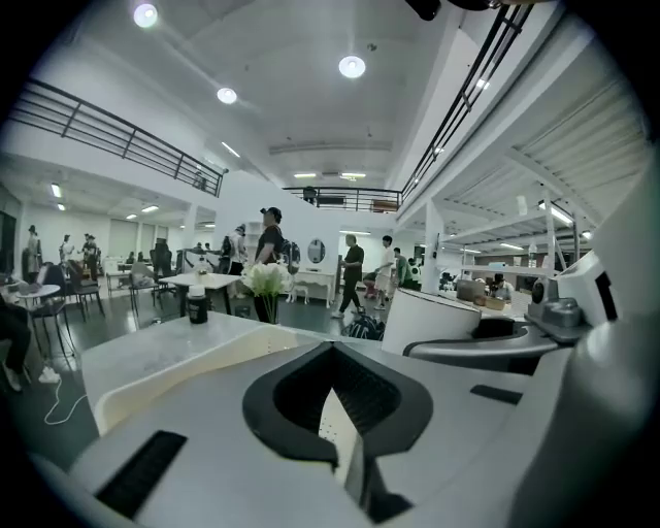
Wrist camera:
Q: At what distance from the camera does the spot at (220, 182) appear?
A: 4.10 metres.
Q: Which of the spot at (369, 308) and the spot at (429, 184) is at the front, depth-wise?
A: The spot at (429, 184).
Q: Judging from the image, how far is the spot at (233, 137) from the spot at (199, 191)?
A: 2.58 metres.
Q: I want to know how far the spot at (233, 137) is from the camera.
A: 4.07 metres.
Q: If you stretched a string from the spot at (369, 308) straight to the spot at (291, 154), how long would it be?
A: 7.03 metres.
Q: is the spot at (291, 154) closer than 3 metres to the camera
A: No.
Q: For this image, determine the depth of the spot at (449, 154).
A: 1.52 metres.
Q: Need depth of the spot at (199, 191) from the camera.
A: 3.39 metres.
